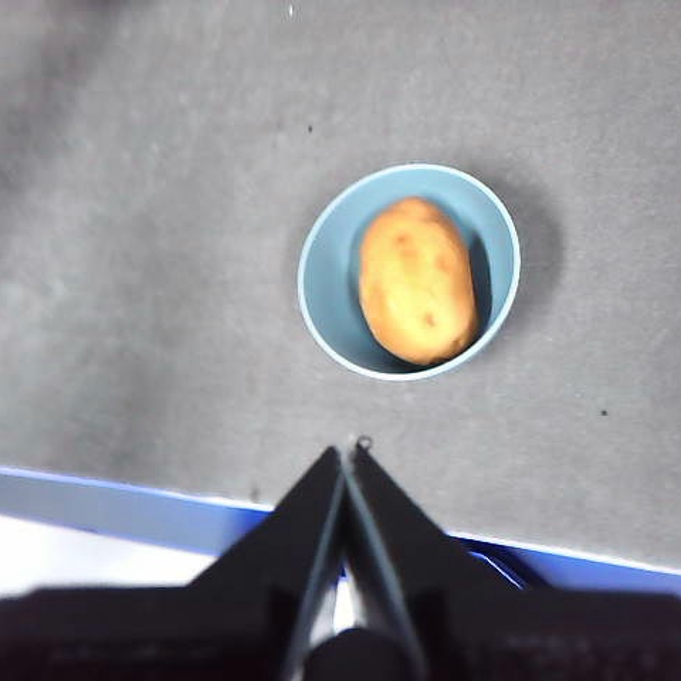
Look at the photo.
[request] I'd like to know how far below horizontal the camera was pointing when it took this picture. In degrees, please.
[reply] ~66°
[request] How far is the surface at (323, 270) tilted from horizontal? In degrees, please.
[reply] ~66°
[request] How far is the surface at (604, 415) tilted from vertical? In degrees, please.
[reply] ~90°
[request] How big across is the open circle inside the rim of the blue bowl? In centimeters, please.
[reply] ~11.5 cm
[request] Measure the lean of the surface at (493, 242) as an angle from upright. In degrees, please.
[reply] ~22°
